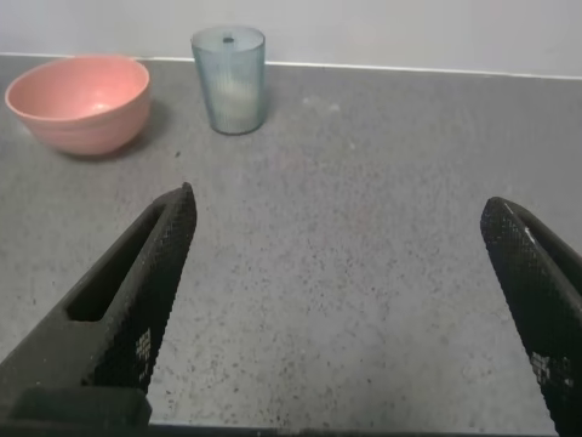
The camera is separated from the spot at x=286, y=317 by 32.1 cm.
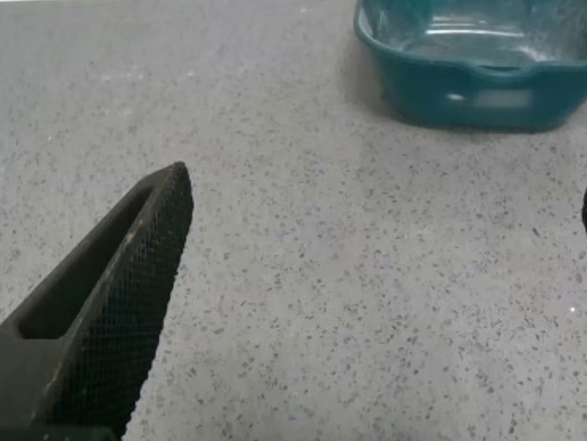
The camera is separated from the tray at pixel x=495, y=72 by 34.0 cm.
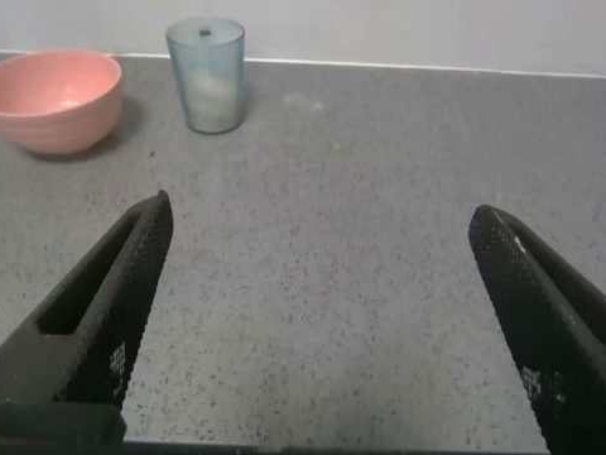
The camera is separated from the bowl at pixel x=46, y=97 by 46.3 cm.
